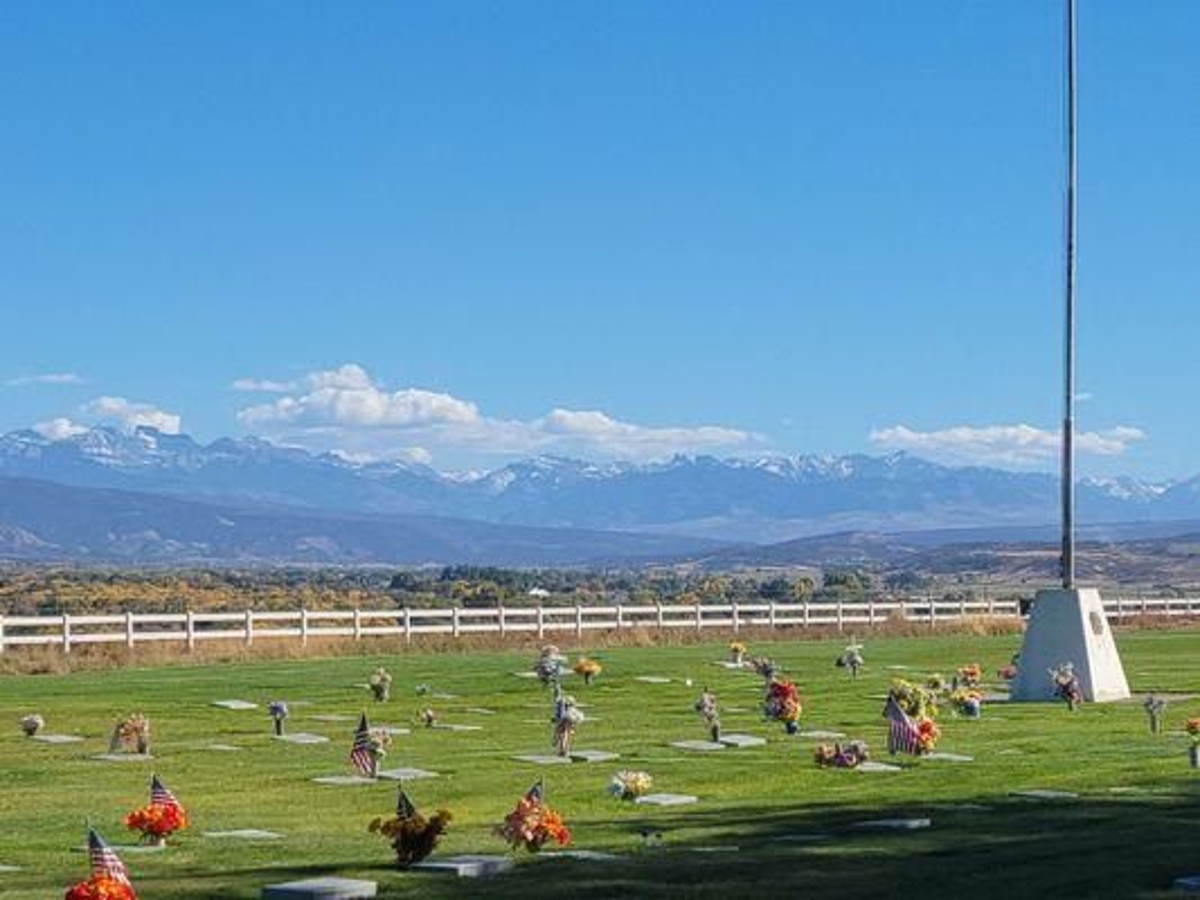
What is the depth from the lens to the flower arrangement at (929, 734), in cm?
2701.6
